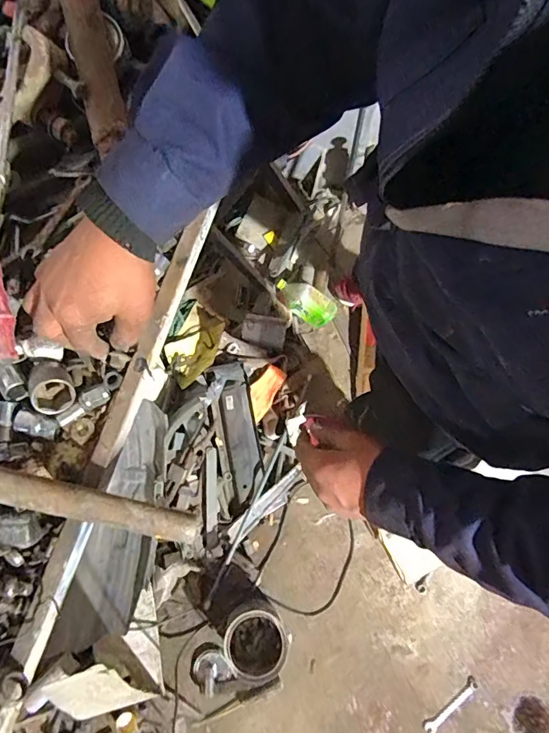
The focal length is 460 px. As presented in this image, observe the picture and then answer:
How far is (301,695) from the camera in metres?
1.222

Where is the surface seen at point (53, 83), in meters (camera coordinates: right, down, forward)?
(-0.234, -0.300, 0.478)

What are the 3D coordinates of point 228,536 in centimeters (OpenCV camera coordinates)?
(-13.2, 48.3, 130.7)

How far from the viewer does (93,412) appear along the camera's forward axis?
1.510 feet

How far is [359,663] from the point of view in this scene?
49.73 inches

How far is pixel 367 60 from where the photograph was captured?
0.339m

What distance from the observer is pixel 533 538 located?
1.231 ft

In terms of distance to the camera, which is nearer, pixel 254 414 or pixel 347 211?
pixel 254 414

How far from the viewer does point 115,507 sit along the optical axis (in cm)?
40.6

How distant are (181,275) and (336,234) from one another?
3.799ft

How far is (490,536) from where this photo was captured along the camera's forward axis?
1.320 ft

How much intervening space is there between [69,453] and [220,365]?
936 mm

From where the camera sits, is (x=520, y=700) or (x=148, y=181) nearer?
(x=148, y=181)

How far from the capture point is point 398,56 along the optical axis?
259 mm

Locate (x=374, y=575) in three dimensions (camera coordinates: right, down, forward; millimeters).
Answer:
(289, 601, 1333)

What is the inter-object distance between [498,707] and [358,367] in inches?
39.23

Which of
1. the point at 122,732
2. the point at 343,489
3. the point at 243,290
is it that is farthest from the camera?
the point at 243,290

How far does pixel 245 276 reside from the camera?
5.070 ft

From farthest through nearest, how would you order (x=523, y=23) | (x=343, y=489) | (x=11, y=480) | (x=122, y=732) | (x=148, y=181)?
(x=122, y=732) > (x=343, y=489) > (x=11, y=480) > (x=148, y=181) > (x=523, y=23)

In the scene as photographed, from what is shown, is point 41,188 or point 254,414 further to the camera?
point 254,414

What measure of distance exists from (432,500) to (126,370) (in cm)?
32.5

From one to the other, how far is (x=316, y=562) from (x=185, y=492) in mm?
429

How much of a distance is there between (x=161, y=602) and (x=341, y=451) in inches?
38.83
